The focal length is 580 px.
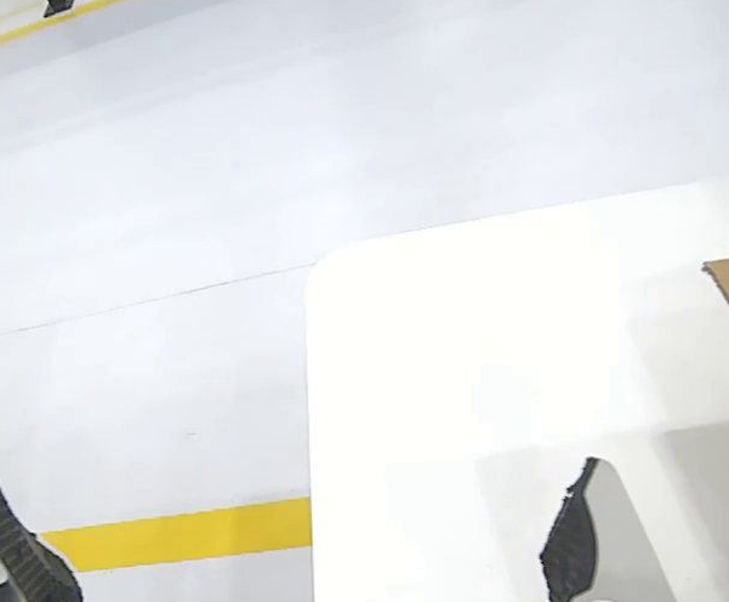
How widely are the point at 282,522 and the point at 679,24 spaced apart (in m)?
1.67

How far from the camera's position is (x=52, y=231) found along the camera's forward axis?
1.66 m

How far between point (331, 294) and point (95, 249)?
130.0 centimetres

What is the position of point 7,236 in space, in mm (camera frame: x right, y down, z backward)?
(-1058, -210, -1680)

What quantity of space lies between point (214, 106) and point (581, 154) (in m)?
1.07

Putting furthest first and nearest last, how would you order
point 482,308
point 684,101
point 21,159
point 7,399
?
point 21,159, point 684,101, point 7,399, point 482,308

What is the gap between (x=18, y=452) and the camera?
1188 mm

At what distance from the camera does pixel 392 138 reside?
166.2 cm

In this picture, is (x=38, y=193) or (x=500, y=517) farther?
(x=38, y=193)

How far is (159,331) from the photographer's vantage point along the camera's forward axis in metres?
1.36

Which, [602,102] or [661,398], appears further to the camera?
[602,102]

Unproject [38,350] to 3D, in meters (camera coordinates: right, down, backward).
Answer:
(-0.816, 0.107, -1.377)

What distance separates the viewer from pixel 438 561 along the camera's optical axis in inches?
13.54

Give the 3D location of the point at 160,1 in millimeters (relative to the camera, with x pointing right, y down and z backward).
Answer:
(-790, -1150, -2418)

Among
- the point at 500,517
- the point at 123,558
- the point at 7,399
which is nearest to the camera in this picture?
the point at 500,517

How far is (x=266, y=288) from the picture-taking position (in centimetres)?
140.0

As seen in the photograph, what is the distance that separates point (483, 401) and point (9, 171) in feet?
6.54

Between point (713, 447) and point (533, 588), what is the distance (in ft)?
0.48

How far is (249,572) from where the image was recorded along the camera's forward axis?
0.97m

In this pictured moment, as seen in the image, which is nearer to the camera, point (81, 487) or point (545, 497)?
point (545, 497)

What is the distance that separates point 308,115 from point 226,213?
0.40 meters

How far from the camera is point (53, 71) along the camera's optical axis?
2.24 metres

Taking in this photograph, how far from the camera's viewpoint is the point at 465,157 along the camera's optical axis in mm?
1577
